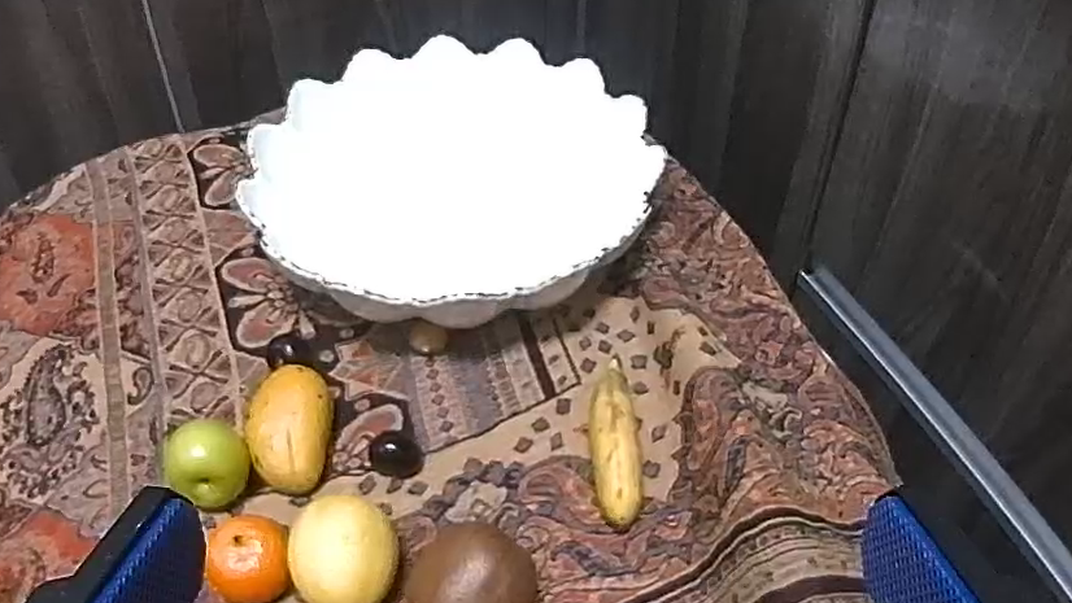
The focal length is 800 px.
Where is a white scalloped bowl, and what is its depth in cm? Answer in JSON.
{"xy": [457, 183], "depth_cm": 59.0}
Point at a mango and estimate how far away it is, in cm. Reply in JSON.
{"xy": [291, 432], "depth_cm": 41.2}
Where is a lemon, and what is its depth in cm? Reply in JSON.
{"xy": [343, 555], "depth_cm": 34.3}
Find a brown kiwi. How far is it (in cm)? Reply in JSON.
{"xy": [473, 588], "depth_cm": 33.4}
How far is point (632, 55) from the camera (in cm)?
76.8
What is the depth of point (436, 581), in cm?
33.8
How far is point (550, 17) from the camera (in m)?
0.838
